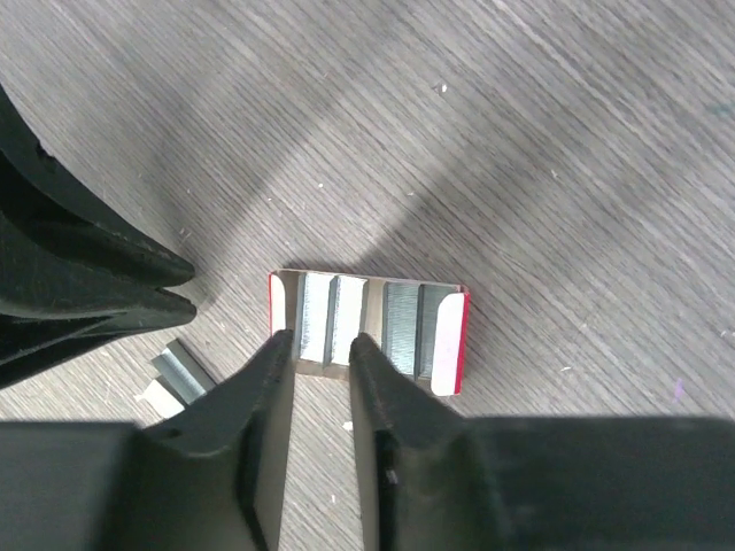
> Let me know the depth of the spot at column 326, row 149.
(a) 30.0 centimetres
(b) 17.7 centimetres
(b)
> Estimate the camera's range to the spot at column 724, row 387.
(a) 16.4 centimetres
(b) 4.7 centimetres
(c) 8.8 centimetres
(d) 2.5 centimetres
(a)
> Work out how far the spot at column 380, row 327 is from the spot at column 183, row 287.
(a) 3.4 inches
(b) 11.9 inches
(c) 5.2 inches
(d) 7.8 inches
(a)
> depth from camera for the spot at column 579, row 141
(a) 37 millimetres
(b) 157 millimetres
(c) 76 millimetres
(b)
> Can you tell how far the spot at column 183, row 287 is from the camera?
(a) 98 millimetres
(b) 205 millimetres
(b)
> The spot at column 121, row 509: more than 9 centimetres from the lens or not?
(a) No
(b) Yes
(a)
